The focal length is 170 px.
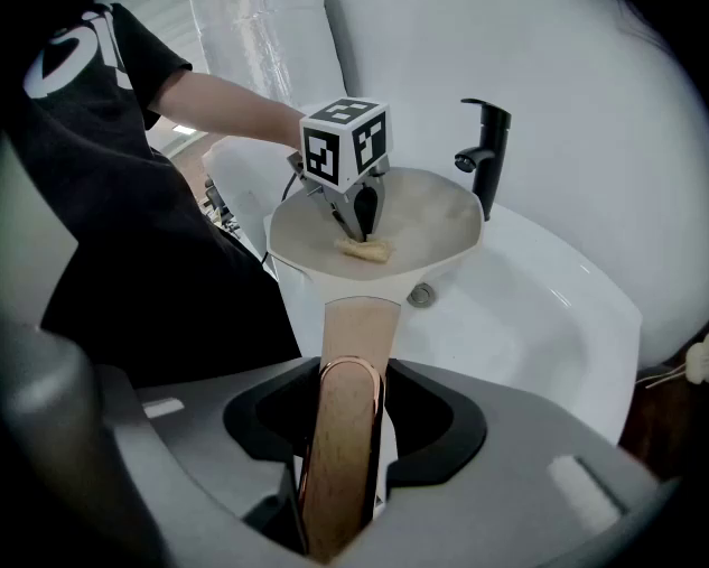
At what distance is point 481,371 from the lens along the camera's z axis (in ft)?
0.67

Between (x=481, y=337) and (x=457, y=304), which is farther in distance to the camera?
(x=457, y=304)

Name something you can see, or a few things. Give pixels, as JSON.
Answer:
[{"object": "small round drain fitting", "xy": [420, 296]}, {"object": "white sink", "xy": [535, 323]}]

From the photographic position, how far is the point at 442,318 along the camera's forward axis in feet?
0.87

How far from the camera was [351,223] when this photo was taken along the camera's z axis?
24.2cm

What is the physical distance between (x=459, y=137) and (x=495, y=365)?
1.445ft

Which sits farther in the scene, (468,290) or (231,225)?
(231,225)

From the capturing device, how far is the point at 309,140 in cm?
13.6

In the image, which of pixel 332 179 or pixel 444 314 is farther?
pixel 444 314

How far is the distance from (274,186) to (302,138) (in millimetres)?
330

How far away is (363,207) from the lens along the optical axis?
0.26 metres

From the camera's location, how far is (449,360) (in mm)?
232

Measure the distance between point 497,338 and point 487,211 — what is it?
21.5 centimetres

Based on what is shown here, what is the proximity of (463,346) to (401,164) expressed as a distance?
51.1cm

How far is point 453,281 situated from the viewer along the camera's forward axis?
0.28m

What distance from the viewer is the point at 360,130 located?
11.8cm

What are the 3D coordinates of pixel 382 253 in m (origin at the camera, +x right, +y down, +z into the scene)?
(0.044, -0.048, 0.263)

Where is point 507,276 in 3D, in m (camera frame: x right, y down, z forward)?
(0.253, -0.011, 0.221)
